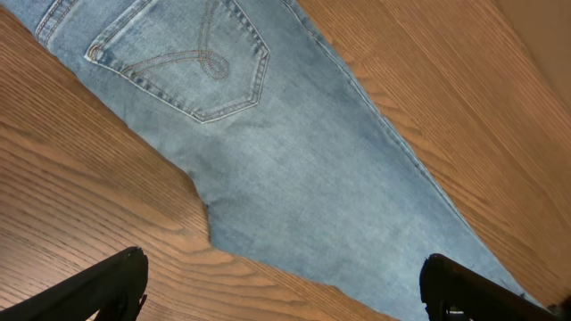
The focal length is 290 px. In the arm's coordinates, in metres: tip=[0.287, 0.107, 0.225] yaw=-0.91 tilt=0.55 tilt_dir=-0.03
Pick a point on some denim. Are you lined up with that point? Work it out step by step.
Denim: at (220, 76)
Spot straight below the gripper: (207, 184)
Offset right in the image ~ 0.014 m
Offset up in the image ~ 0.117 m
Image right, in the arm's axes = (cos(yaw), sin(yaw)) = (cos(-0.91), sin(-0.91)) = (0.614, -0.790)
Image up, in the arm's axes = (-sin(yaw), cos(yaw)) = (0.790, 0.614)
Move = offset right * image right + offset up * image up = 0.014 * (0.614, -0.790) + 0.117 * (0.790, 0.614) = (0.101, 0.061) m
Target = tip + move = (0.287, 0.107) + (0.101, 0.061) = (0.388, 0.168) m
Length of the move = sqrt(0.101**2 + 0.061**2) = 0.118 m
Lined up (within 0.02 m)? 0.118 >= 0.02, so no
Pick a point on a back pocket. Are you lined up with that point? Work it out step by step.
Back pocket: at (185, 47)
Spot straight below the gripper: (207, 184)
Offset right in the image ~ -0.024 m
Offset up in the image ~ 0.142 m
Image right, in the arm's axes = (cos(yaw), sin(yaw)) = (cos(-0.91), sin(-0.91)) = (0.614, -0.790)
Image up, in the arm's axes = (-sin(yaw), cos(yaw)) = (0.790, 0.614)
Move = offset right * image right + offset up * image up = -0.024 * (0.614, -0.790) + 0.142 * (0.790, 0.614) = (0.097, 0.106) m
Target = tip + move = (0.287, 0.107) + (0.097, 0.106) = (0.384, 0.213) m
Length of the move = sqrt(0.097**2 + 0.106**2) = 0.144 m
Lined up (within 0.02 m)? 0.144 >= 0.02, so no
